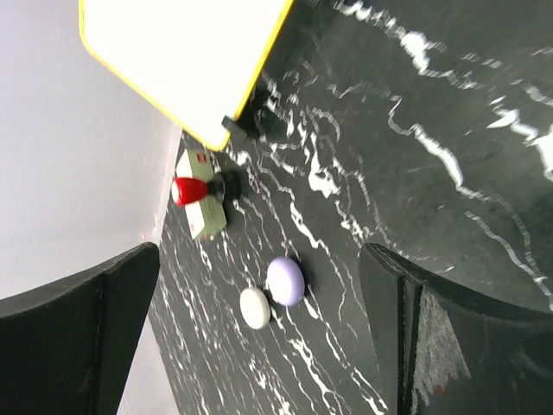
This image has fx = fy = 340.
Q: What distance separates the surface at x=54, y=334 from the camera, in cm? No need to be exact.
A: Close to 8 cm.
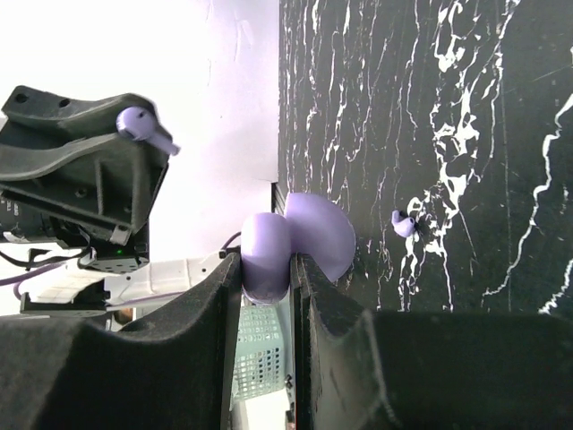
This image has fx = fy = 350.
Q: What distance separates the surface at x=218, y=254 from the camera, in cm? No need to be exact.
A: Close to 60 cm.
